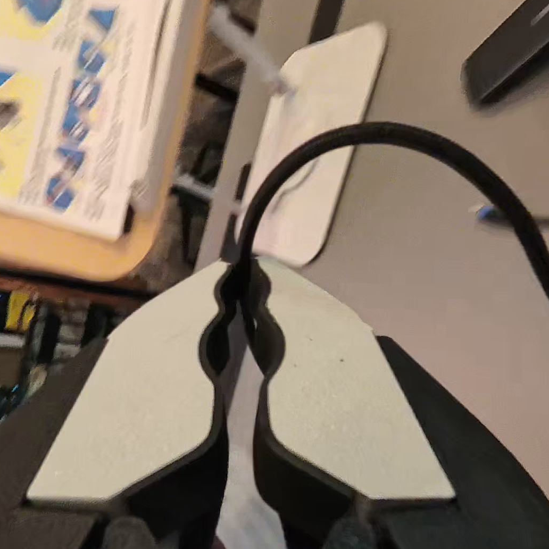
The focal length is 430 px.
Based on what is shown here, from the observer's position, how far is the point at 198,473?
66 millimetres

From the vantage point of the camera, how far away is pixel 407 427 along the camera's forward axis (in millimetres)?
74

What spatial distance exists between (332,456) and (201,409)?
2.4cm

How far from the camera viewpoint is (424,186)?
33.8 cm

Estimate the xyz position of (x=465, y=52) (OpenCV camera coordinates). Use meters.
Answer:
(0.137, -0.158, 0.335)

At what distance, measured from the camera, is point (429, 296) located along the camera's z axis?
316 millimetres

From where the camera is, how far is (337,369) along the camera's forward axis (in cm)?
8.5

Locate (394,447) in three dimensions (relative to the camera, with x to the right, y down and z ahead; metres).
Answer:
(0.019, 0.029, 0.070)

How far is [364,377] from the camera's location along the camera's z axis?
3.29 inches

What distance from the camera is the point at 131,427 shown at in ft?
0.230

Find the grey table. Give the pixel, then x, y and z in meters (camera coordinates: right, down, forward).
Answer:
(507, 286), at (0.141, 0.010, 0.275)

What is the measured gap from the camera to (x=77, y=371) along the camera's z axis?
81 millimetres

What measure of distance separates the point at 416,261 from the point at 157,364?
0.279 metres

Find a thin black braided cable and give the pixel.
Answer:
(424,137)
